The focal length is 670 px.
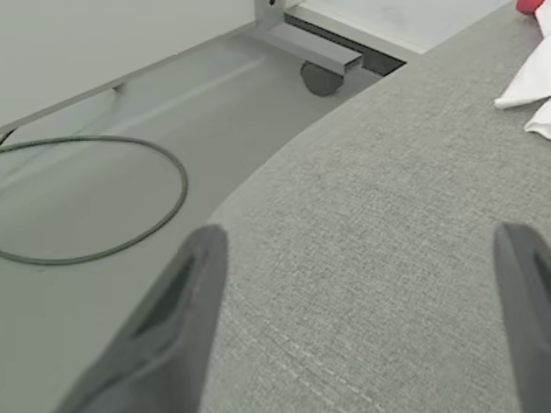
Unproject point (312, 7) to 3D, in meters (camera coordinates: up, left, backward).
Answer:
(0.311, -0.061, -1.041)

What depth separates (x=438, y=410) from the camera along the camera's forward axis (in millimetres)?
215

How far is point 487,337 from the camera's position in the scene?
225mm

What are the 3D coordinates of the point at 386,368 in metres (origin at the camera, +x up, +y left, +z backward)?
(-0.057, -0.040, -0.229)

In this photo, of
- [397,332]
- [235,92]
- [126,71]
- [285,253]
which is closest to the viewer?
[397,332]

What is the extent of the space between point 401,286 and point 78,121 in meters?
0.80

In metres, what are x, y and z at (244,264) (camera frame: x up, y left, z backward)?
(-0.024, 0.012, -0.280)

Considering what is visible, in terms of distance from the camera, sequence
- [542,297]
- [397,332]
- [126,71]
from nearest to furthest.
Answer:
[542,297] < [397,332] < [126,71]

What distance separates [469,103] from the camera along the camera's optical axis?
327 mm

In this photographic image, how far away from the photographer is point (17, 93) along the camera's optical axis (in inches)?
32.50

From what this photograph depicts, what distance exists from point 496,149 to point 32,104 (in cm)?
68.2

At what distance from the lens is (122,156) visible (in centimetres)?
93.9

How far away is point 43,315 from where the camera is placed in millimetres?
711

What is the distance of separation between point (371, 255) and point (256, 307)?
0.05 meters

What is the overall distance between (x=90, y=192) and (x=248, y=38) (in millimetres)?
395

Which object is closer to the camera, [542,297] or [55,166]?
[542,297]

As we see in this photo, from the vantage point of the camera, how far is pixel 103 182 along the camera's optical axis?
894 mm

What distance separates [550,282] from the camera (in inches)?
3.45

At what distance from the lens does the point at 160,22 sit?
0.92m

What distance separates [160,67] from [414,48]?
362mm

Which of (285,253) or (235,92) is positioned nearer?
(285,253)

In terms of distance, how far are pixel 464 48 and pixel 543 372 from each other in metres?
0.34

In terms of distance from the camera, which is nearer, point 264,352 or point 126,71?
point 264,352
